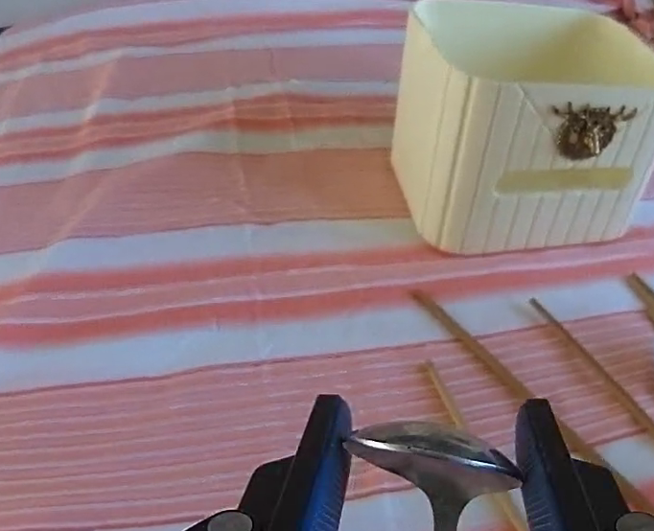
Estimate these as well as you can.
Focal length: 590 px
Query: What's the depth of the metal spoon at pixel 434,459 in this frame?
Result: About 102 mm.
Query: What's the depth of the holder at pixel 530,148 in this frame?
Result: About 313 mm.
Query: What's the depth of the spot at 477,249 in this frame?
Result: About 365 mm.
